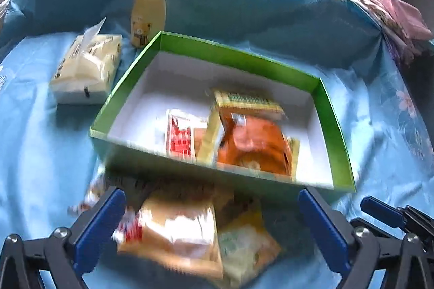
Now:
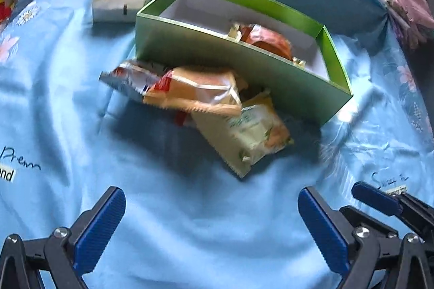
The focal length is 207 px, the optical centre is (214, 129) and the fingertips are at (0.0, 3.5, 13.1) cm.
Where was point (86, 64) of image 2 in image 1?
[54, 175]
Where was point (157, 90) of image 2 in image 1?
[129, 241]
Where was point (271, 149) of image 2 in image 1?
[260, 268]
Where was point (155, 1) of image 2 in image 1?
[115, 93]
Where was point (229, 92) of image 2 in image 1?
[208, 247]
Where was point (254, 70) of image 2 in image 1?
[240, 185]
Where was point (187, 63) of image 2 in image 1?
[162, 179]
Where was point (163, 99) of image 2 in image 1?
[138, 249]
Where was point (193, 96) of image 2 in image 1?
[169, 248]
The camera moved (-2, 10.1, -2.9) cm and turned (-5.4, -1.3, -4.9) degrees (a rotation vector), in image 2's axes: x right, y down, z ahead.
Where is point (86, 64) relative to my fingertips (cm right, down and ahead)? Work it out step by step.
Match in image 1: (54, 175)
Lens distortion: too large to triangulate
Estimated depth ≈ 21.8 cm
Right of the camera ≈ -16.4 cm
Down from the camera ≈ -8.4 cm
Offset = (right, down, depth) - fingertips = (-16.4, -8.4, 21.8) - (0.0, 3.5, 13.1) = (-16.4, -11.9, 8.7) cm
Is that point where the fingertips would close? no
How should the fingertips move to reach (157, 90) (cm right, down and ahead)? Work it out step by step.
Match in image 1: (129, 241)
Lens distortion: too large to triangulate
Estimated depth ≈ 16.9 cm
Right of the camera ≈ -4.9 cm
Down from the camera ≈ -3.3 cm
Offset = (right, down, depth) - fingertips = (-4.9, -3.3, 16.9) - (0.0, 3.5, 13.1) = (-4.9, -6.8, 3.8) cm
Is that point where the fingertips would close? no
